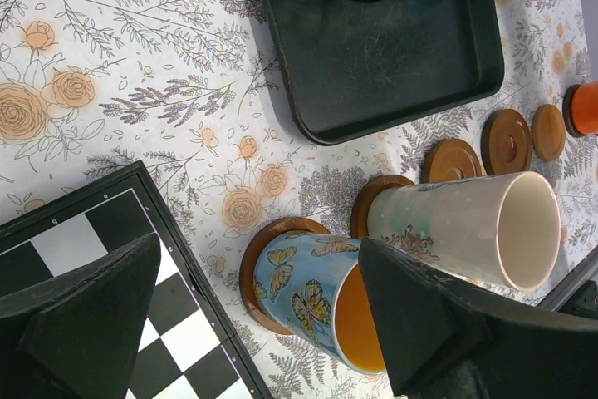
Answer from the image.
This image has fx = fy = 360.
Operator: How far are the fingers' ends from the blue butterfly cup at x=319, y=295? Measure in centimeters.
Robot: Roughly 9.3 centimeters
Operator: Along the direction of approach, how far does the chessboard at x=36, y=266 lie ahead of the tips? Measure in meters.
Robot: Roughly 0.034 meters
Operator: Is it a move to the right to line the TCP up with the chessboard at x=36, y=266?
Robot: No
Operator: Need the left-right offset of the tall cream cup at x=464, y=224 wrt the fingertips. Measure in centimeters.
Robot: 15.5 centimeters right
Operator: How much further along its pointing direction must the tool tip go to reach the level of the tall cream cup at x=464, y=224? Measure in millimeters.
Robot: Roughly 82 millimeters
